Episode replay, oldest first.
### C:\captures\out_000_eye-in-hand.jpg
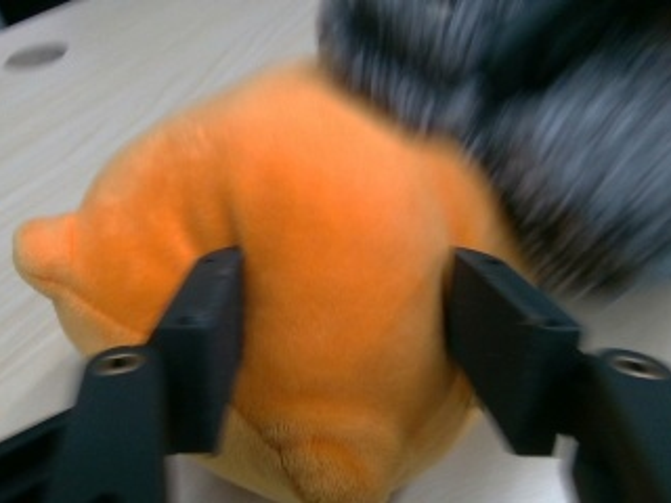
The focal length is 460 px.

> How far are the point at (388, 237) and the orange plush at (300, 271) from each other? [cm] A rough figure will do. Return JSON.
{"result_cm": 2}
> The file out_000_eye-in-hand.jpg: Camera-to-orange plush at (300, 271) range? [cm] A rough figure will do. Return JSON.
{"result_cm": 9}
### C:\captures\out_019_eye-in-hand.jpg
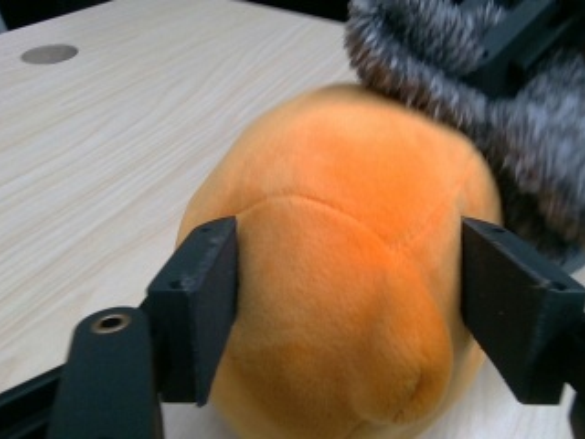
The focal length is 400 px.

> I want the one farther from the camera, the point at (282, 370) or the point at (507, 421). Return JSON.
{"result": "point at (507, 421)"}
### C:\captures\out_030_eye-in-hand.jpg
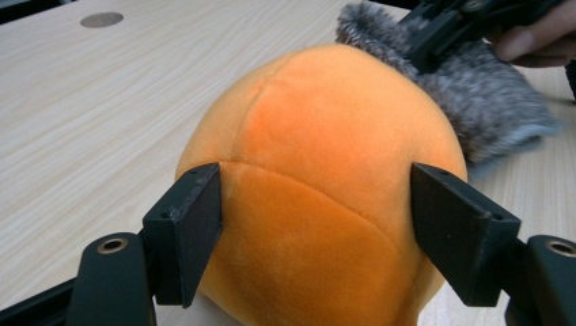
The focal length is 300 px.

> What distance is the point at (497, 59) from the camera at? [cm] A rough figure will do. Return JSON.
{"result_cm": 16}
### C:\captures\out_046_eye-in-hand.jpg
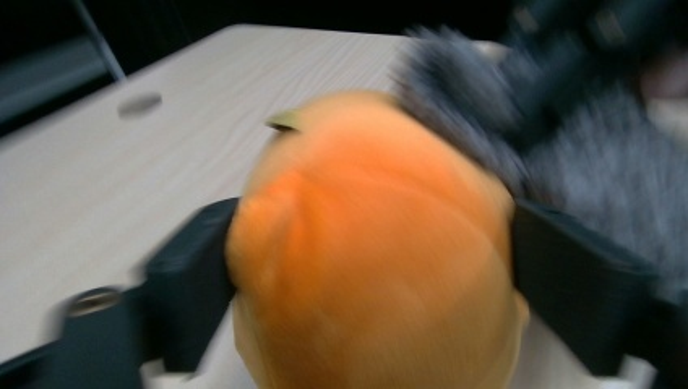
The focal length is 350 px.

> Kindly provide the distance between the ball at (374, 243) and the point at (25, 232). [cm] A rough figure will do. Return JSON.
{"result_cm": 31}
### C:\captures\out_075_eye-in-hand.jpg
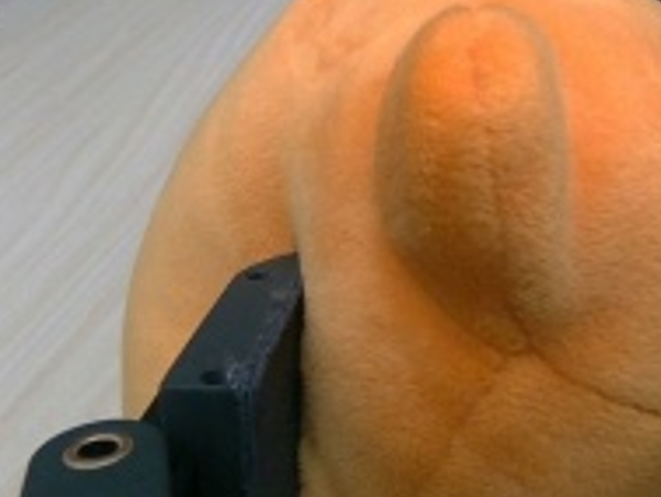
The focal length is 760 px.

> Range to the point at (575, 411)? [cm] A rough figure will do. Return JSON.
{"result_cm": 8}
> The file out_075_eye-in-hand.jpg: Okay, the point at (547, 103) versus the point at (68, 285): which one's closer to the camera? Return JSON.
{"result": "point at (547, 103)"}
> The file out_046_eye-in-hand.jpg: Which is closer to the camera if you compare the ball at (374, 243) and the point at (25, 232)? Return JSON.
{"result": "ball at (374, 243)"}
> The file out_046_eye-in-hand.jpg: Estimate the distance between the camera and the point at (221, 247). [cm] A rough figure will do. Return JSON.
{"result_cm": 8}
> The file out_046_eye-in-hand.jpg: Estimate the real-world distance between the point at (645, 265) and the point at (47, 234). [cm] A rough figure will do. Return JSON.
{"result_cm": 34}
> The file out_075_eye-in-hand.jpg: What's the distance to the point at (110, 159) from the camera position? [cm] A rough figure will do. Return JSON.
{"result_cm": 35}
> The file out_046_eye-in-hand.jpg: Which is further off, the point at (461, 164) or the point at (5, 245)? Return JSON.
{"result": "point at (5, 245)"}
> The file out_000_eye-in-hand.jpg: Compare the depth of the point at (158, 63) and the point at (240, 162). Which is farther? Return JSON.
{"result": "point at (158, 63)"}
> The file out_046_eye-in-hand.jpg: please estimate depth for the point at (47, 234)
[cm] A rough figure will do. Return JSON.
{"result_cm": 26}
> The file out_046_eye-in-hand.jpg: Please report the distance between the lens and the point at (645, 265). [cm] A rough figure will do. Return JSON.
{"result_cm": 6}
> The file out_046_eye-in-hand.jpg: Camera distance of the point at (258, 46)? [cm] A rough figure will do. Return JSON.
{"result_cm": 49}
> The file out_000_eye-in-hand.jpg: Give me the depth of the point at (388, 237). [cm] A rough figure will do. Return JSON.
{"result_cm": 9}
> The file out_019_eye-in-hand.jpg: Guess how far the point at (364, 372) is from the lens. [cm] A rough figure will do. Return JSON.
{"result_cm": 8}
